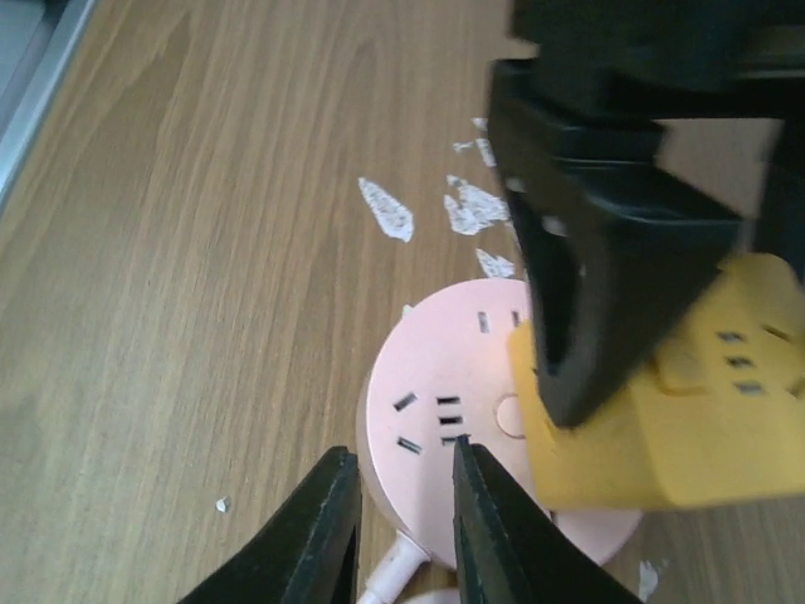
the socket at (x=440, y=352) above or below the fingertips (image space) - Above
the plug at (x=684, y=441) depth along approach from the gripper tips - 0.3 in
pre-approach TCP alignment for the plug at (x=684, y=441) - Right by 2.3 in, then up by 0.0 in
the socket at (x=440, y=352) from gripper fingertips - 2.9 in
